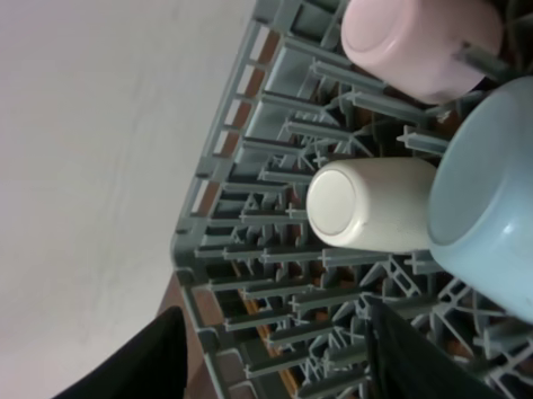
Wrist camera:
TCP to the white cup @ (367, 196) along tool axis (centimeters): 13.5
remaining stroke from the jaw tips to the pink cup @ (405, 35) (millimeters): 155
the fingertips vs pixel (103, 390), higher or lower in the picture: higher
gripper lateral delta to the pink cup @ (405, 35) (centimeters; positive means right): 7.5
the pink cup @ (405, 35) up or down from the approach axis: up
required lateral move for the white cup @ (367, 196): right
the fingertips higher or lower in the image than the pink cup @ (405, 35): lower
